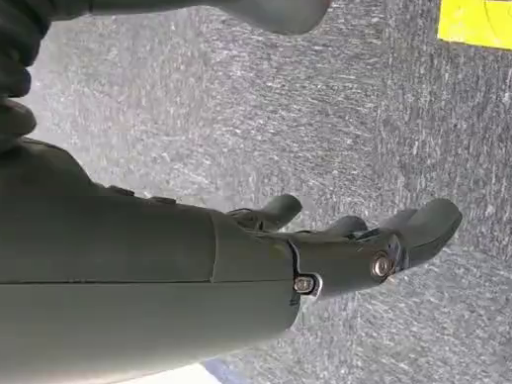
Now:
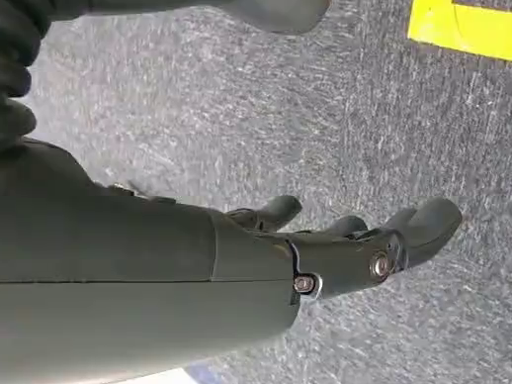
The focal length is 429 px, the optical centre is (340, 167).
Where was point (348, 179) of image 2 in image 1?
[384, 187]
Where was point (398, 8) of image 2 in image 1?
[426, 9]
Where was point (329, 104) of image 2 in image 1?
[360, 112]
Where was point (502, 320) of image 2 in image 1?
out of view
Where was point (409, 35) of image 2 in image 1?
[439, 35]
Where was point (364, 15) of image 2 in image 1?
[391, 19]
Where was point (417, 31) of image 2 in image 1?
[447, 31]
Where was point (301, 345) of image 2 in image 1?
[344, 361]
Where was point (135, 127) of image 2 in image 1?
[171, 148]
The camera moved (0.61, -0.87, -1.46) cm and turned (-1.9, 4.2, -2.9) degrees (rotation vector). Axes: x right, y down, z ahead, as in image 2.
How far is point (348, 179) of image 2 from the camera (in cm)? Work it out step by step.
In image 1: (384, 187)
Lens distortion: small
Without the rotation = (384, 187) rotated by (1.9, -4.2, 2.9) degrees = (352, 174)
Shift in y = 174 - 179 = -5 px, too small to triangulate
Depth by eye ≈ 84.9 cm
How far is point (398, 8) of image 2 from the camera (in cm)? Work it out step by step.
In image 1: (426, 9)
Lens distortion: small
Without the rotation = (426, 9) rotated by (1.9, -4.2, 2.9) degrees = (403, -1)
Shift in y = -1 - 8 = -9 px, too small to triangulate
Depth by eye ≈ 68.8 cm
